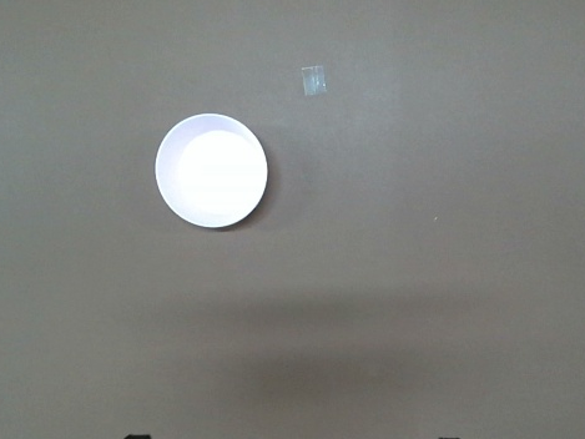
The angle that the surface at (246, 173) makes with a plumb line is 85°.
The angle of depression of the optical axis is 84°.
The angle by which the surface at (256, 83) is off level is 0°.
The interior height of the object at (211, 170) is 1 in.
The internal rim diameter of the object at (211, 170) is 4 in.
